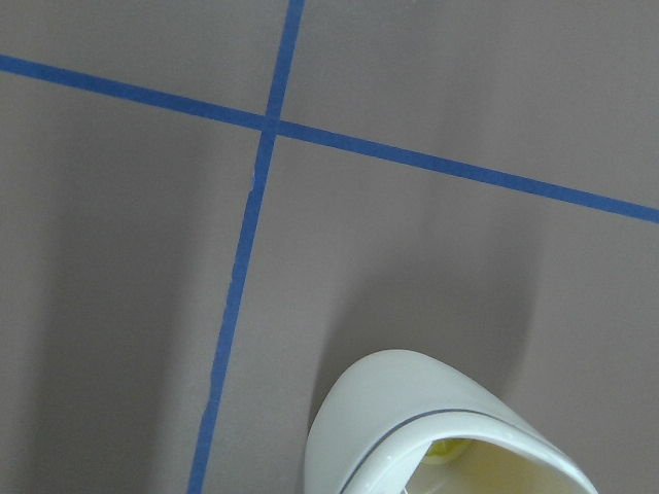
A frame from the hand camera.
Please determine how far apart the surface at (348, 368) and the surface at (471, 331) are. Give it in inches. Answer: 4 inches
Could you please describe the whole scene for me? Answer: A plain grey surface is marked with two blue lines that cross each other in the upper left part of the view. At the bottom edge, a smooth white, curved object with an open rim is partly visible, and something yellow can be seen inside it. The rest of the surface in view is empty.
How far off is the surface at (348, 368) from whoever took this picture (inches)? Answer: 13 inches
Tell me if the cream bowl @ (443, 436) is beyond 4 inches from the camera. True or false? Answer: true
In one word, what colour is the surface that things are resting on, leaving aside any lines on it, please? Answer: Grey
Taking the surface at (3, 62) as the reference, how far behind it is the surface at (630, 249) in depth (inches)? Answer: 2 inches
